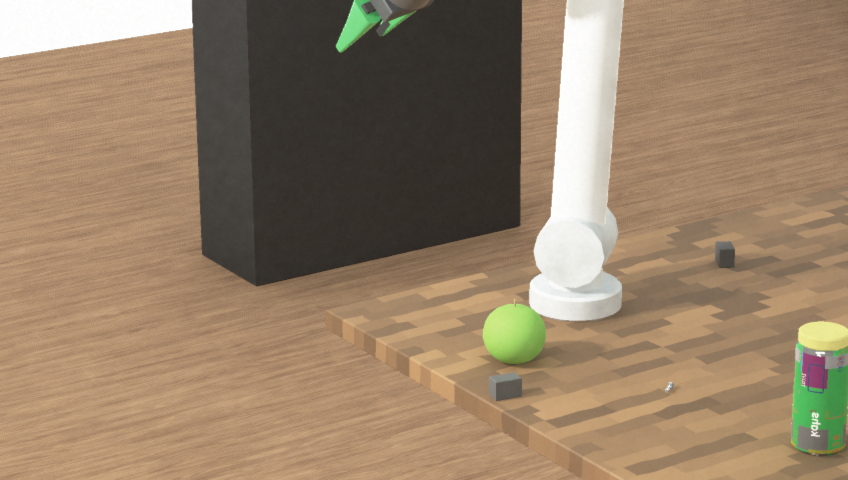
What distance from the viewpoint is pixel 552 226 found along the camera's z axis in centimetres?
299.0

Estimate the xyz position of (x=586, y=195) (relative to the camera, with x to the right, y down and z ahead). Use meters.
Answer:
(0.217, -0.059, 2.982)

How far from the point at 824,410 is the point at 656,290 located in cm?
57.8

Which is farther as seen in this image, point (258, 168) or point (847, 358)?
point (258, 168)

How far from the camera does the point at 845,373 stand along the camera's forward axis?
2580mm

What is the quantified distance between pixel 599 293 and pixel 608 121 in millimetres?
238

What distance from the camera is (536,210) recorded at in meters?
5.756

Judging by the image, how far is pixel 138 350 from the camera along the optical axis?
4.871 m

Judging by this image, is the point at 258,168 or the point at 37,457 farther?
the point at 258,168

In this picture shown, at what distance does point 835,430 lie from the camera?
2597mm

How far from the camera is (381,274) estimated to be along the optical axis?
5.314 m

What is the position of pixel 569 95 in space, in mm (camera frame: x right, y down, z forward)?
(192, -191, 2946)

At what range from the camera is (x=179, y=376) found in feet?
15.524

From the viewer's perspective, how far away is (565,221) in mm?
2983

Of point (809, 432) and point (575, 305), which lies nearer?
point (809, 432)

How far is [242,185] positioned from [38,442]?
3.274 ft

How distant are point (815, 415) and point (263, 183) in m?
2.728
